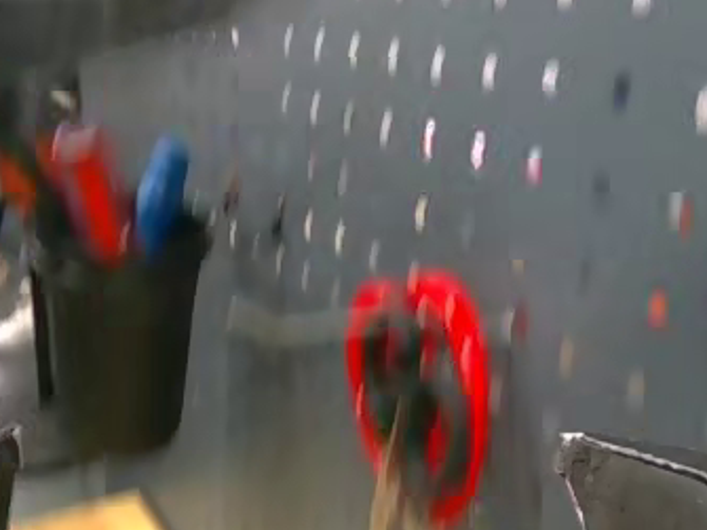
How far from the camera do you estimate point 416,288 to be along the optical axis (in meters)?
0.306

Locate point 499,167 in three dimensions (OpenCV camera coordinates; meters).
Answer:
(0.043, -0.029, 0.269)

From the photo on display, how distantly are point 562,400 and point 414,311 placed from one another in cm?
6.4

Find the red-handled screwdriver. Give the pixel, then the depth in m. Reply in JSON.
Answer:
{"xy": [85, 186], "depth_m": 0.317}

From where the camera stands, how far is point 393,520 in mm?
337

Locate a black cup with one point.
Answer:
(117, 349)

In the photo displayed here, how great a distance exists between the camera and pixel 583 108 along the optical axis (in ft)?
0.788

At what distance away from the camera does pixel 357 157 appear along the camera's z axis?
1.089 feet

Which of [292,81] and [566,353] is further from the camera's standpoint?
[292,81]

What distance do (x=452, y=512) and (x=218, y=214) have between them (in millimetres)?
210

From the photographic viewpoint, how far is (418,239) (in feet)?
1.002

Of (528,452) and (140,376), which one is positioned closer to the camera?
(528,452)

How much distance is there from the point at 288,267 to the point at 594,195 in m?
0.176

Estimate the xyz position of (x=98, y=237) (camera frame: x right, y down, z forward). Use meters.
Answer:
(-0.105, -0.012, 0.338)

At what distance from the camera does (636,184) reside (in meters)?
0.228

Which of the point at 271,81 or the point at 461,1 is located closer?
the point at 461,1

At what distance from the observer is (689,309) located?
0.217 m

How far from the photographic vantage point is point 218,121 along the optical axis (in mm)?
428

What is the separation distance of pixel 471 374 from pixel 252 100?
0.182m
